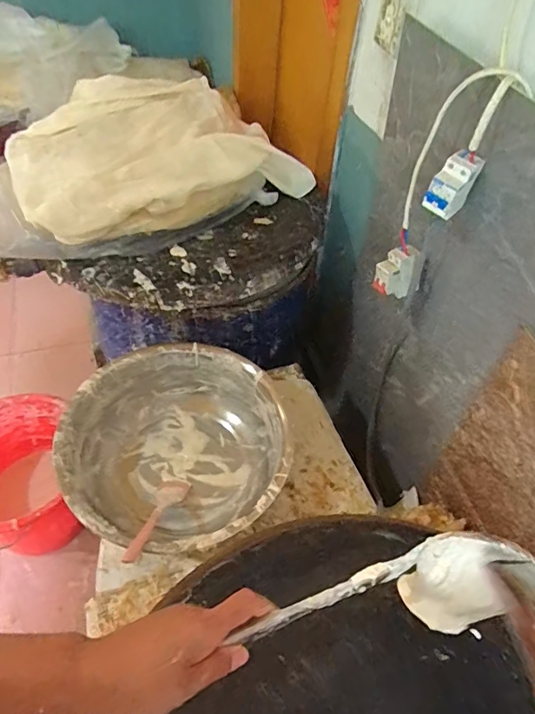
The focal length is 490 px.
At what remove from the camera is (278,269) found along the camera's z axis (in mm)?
971

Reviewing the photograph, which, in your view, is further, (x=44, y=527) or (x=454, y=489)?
(x=44, y=527)

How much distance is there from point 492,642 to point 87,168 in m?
0.993

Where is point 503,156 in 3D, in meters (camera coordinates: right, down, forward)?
(0.289, -0.245, 0.594)

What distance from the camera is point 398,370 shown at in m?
1.029

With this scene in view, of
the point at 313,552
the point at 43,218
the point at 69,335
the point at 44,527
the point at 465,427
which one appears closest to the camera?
the point at 313,552

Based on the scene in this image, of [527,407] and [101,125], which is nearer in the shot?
[527,407]

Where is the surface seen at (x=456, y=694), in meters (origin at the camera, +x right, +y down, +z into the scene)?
(0.176, 0.314, 0.452)

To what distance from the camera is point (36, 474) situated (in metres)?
1.362

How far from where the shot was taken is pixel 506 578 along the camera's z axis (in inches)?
17.53

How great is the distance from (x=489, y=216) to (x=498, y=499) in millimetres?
427

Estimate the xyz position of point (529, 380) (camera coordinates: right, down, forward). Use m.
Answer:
(0.342, 0.031, 0.633)

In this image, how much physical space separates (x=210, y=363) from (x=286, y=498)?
0.965 ft

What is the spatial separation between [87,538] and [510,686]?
1.185 metres

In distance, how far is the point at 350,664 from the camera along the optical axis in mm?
466

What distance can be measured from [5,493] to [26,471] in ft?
0.249

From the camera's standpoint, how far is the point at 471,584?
0.461 metres

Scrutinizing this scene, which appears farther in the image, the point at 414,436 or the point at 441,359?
the point at 414,436

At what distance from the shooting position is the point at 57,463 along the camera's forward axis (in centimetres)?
77.2

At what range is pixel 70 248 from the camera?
928mm

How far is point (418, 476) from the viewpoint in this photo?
101.0 centimetres

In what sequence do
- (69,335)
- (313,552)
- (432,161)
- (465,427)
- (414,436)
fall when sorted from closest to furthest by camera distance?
(313,552) < (432,161) < (465,427) < (414,436) < (69,335)

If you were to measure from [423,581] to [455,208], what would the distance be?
475 millimetres
